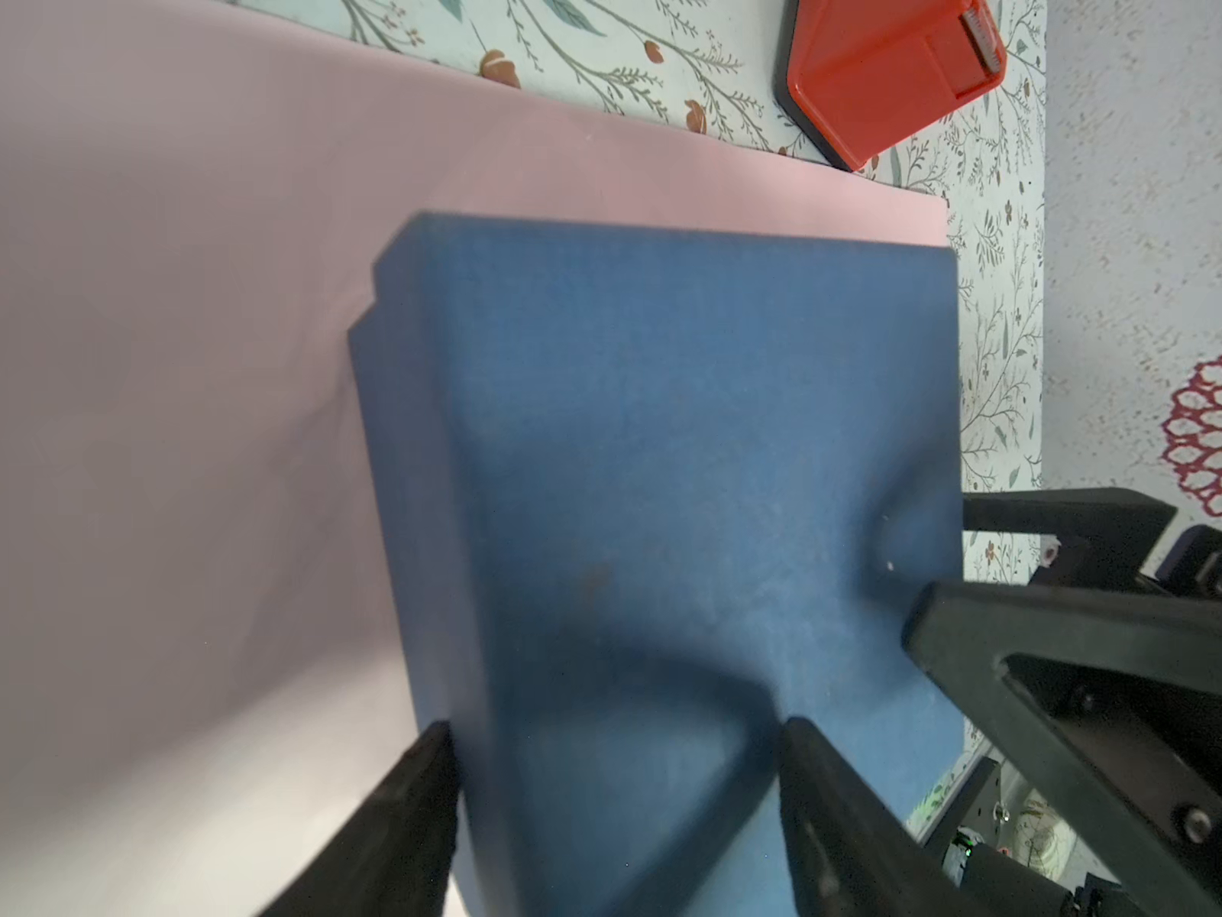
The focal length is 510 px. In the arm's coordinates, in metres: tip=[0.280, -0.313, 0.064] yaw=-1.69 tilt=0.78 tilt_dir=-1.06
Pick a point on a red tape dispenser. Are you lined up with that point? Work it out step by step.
Red tape dispenser: pixel (880, 65)
Going straight down, the gripper lands at: (621, 751)
Offset right in the picture ≈ 0.139 m
Offset up in the picture ≈ 0.182 m
Picture right, in the arm's axes = (cos(yaw), sin(yaw)) = (cos(-1.69), sin(-1.69)) = (-0.119, -0.993)
Picture up, in the arm's axes = (-sin(yaw), cos(yaw)) = (0.993, -0.119)
Move = offset right * picture right + offset up * picture up = 0.139 * (-0.119, -0.993) + 0.182 * (0.993, -0.119) = (0.164, -0.160) m
Target = tip + move = (0.280, -0.313) + (0.164, -0.160) = (0.444, -0.473) m
Distance to move = sqrt(0.164^2 + (-0.160)^2) = 0.229 m
Lined up (within 0.02 m)? 0.229 >= 0.02, so no
